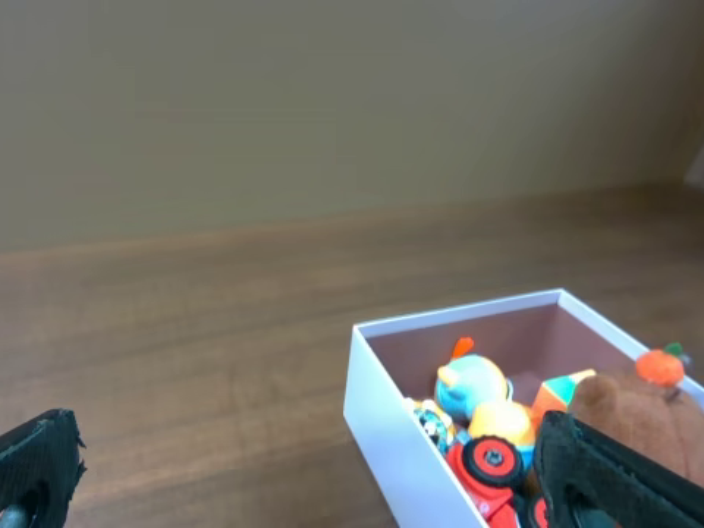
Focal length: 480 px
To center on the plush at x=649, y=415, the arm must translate right.
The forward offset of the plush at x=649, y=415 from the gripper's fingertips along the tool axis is 12.5 centimeters.
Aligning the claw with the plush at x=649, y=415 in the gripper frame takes 18.6 centimeters to the right and 11.5 centimeters down.
